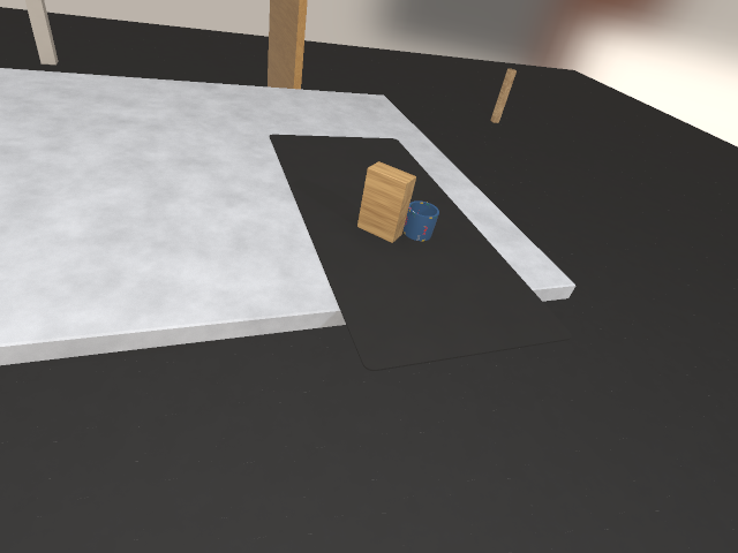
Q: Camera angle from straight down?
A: 53°
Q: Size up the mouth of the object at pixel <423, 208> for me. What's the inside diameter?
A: 39 millimetres
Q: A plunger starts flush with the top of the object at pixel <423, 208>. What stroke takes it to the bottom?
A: 37 millimetres
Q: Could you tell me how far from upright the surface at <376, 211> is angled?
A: 0°
